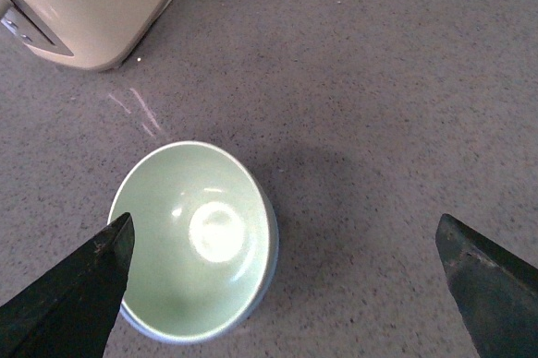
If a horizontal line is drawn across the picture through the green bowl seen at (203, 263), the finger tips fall above it.
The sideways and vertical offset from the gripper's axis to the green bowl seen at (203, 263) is 5 centimeters left and 17 centimeters down.
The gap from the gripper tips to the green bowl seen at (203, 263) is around 23 centimeters.
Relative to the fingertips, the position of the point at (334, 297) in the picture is lower.
